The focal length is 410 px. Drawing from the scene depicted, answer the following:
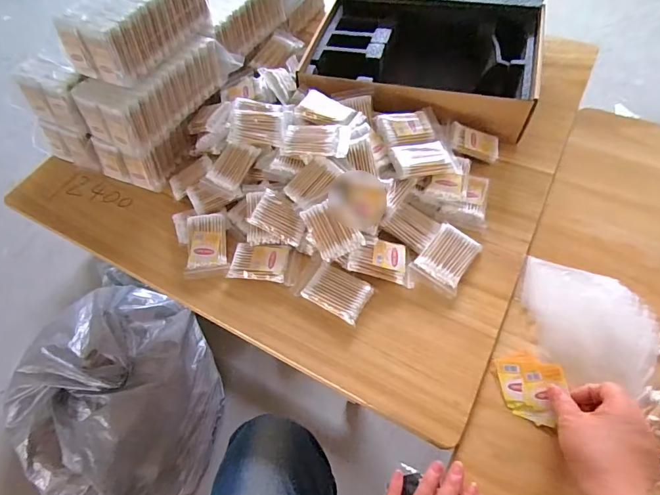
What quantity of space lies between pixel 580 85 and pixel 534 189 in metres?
0.27

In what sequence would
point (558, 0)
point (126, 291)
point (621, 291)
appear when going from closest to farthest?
point (621, 291), point (126, 291), point (558, 0)

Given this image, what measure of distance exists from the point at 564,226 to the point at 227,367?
0.78 meters

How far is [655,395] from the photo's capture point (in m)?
0.46

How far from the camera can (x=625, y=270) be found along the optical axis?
0.56m

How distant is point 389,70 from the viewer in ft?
2.65

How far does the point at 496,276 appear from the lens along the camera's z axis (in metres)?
0.56

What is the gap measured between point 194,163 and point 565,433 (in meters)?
0.60

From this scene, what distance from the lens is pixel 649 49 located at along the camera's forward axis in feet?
6.35

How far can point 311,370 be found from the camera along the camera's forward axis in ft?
1.60

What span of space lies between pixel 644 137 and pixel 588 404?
18.28 inches

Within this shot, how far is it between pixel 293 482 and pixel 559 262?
0.43 m

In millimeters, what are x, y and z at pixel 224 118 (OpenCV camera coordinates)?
(-166, -203, 634)

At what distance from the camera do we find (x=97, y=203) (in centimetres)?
67.5

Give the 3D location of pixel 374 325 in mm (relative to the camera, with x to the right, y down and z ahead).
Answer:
(52, 96, 513)

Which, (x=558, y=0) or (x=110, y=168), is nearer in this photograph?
(x=110, y=168)

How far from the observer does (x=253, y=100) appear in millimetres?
647

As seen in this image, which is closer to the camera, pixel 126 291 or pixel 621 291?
pixel 621 291

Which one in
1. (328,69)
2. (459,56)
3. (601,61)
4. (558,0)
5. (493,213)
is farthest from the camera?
(558,0)

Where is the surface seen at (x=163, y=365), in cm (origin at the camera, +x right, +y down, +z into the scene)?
(-33.8, 23.9, 80.7)

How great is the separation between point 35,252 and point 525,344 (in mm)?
1336

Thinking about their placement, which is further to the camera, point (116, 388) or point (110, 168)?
point (116, 388)

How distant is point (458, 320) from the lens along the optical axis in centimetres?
52.2
